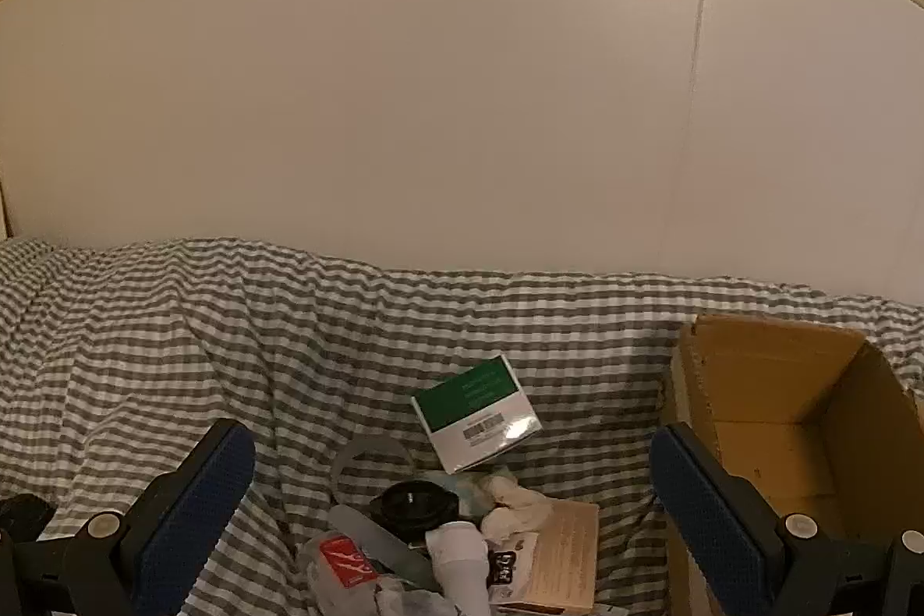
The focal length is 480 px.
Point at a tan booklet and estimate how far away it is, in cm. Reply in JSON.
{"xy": [564, 564], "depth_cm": 30.4}
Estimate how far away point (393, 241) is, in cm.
53.7
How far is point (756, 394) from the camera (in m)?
0.394
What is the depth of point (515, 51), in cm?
41.8
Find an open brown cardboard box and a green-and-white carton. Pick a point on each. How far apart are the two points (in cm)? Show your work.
Open brown cardboard box: at (819, 446), depth ≈ 37.4 cm
Green-and-white carton: at (477, 416), depth ≈ 36.5 cm
Difference in the image plane ≈ 37.4 cm
Depth difference = 37.4 − 36.5 = 0.9 cm
Straight-line distance = √(difference in the image plane² + depth difference²) = √(37.4² + 0.9²) = 37.4 cm
